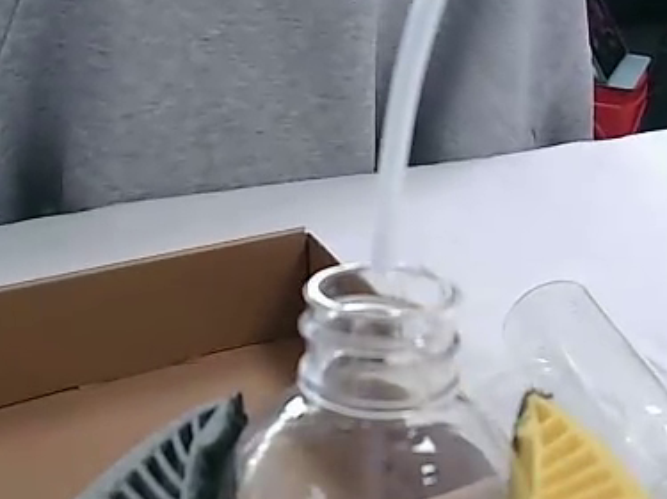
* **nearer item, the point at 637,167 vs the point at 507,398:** The point at 507,398.
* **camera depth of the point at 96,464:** 35.1 cm.
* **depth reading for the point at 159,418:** 37.4 cm.
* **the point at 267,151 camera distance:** 54.8 cm.
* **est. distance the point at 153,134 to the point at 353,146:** 14.0 cm.
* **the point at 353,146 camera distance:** 57.3 cm.
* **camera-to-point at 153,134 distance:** 51.9 cm.
